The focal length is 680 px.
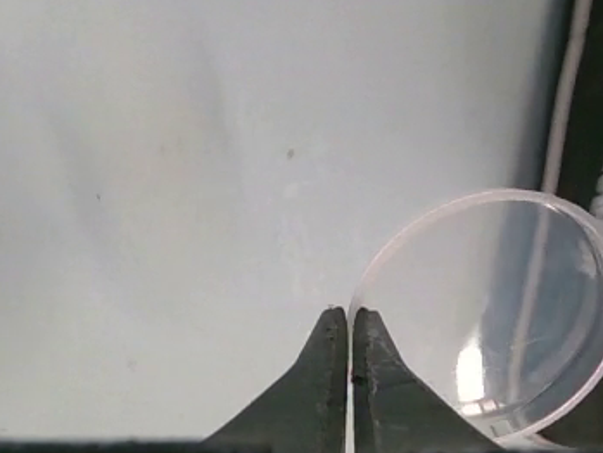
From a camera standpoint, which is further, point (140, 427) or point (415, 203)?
point (415, 203)

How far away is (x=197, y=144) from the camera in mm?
242

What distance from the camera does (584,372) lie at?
0.508ft

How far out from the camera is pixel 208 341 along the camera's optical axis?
25.7 centimetres

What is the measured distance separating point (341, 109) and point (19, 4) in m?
0.113

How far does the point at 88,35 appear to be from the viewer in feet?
0.730

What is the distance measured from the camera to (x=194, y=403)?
0.260 m

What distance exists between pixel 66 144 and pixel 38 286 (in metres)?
0.048

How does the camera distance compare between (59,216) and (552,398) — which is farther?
(59,216)

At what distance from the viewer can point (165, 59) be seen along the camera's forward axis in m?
0.232

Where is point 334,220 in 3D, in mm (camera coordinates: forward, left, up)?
(267, -13, 2)

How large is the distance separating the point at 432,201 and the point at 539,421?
139 mm

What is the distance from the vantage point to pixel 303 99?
0.828 ft

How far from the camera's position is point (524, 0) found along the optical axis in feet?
0.914

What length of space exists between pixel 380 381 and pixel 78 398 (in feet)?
0.571

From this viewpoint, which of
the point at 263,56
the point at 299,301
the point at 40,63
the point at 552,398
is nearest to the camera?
the point at 552,398

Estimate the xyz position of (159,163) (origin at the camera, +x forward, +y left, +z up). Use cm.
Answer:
(23.8, 4.8, 2.2)

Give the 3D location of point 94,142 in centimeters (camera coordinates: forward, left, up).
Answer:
(22.9, 6.8, 2.7)

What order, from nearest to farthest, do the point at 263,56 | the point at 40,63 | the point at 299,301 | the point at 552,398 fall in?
the point at 552,398 → the point at 40,63 → the point at 263,56 → the point at 299,301

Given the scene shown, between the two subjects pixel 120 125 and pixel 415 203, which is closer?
pixel 120 125

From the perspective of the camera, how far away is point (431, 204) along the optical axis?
28.2cm

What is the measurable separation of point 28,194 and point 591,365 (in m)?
0.177

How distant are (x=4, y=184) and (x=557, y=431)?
24.8cm
